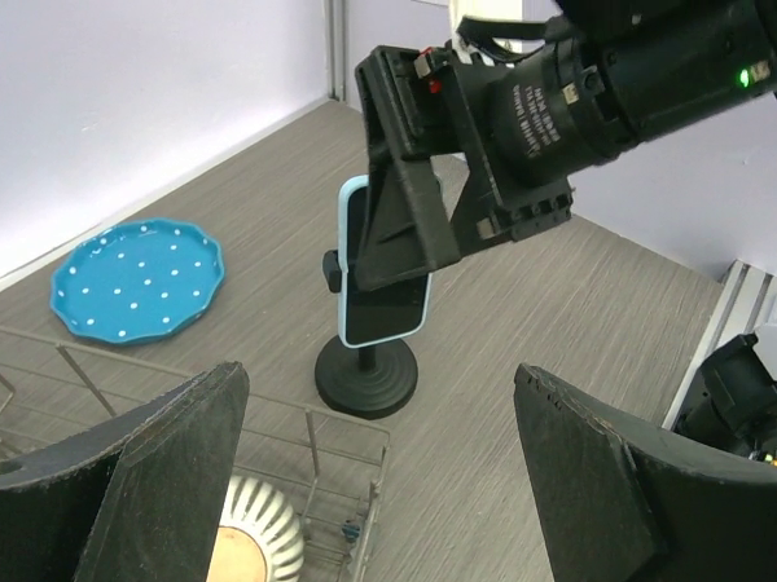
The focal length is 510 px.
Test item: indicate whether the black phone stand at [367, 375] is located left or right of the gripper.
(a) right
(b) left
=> (b) left
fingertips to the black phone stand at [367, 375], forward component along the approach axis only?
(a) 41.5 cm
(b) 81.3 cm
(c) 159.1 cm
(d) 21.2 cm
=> (d) 21.2 cm
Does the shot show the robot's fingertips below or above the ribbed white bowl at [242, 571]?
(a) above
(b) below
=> (a) above
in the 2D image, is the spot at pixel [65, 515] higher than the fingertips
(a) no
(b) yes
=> (a) no
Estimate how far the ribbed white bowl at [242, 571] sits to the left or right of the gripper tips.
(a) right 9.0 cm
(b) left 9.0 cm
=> (b) left 9.0 cm
